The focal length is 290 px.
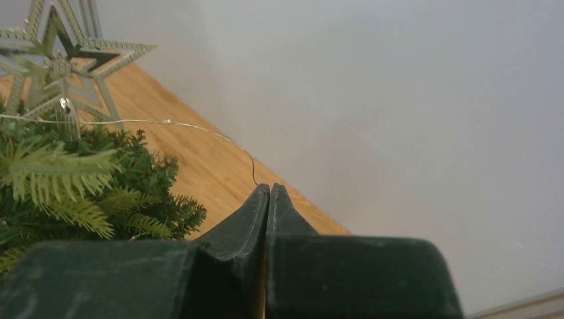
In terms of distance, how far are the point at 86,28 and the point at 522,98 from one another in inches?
40.20

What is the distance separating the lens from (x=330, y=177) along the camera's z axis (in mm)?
606

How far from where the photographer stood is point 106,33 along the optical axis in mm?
831

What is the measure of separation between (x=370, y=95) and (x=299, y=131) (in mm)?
172

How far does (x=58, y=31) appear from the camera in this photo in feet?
0.454

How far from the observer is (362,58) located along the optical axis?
1.452ft

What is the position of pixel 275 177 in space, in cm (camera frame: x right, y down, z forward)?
(-1.0, 4.7, 69.8)

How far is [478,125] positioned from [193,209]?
1.291 feet

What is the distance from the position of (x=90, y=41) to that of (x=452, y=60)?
406 mm

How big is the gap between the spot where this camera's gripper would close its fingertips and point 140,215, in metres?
0.126

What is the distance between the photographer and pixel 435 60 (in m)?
0.387

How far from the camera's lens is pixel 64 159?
0.470 feet

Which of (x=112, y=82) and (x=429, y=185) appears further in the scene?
(x=112, y=82)

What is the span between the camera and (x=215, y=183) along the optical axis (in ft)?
2.098

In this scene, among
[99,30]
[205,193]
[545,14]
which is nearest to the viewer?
[545,14]

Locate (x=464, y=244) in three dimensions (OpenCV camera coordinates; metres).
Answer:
(0.330, 0.154, 0.503)

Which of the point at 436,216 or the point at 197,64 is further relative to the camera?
the point at 197,64

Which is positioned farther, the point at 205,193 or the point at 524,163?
the point at 205,193

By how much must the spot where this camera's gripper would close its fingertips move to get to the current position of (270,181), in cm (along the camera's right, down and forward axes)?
(-1.5, 3.9, 53.5)

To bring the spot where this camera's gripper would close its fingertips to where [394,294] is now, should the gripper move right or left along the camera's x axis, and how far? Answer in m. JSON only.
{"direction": "right", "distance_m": 0.018}

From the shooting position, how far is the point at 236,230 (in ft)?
0.285

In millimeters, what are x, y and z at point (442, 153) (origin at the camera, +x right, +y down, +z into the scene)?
(256, -7, 445)

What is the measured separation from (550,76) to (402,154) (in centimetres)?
20.8

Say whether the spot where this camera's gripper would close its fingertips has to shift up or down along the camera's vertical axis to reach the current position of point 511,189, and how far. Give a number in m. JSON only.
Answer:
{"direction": "down", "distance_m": 0.029}

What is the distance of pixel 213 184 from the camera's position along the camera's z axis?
0.637 metres

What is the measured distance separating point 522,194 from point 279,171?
44.9 centimetres

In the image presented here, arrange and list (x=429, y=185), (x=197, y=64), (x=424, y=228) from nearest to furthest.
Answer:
(x=429, y=185) < (x=424, y=228) < (x=197, y=64)
